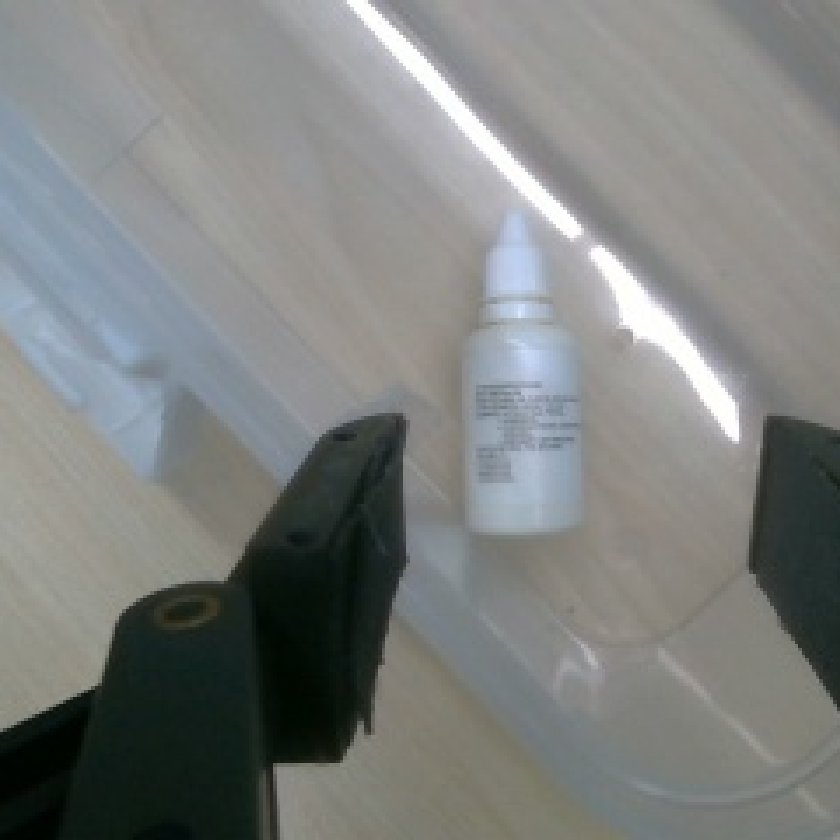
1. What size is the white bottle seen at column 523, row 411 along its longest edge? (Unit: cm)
8.3 cm
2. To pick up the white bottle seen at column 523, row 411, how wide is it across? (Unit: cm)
2.9 cm
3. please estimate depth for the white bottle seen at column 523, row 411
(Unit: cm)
18.8 cm
